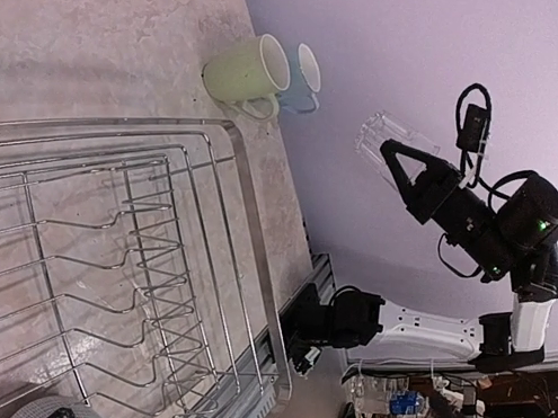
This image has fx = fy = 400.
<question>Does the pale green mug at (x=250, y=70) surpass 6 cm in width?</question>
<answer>Yep.</answer>
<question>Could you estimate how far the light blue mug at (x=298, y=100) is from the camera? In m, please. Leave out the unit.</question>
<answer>0.608</answer>
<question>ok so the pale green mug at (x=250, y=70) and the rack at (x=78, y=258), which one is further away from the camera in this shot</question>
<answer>pale green mug</answer>
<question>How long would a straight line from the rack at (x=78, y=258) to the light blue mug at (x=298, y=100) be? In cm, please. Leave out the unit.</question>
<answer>42.7</answer>
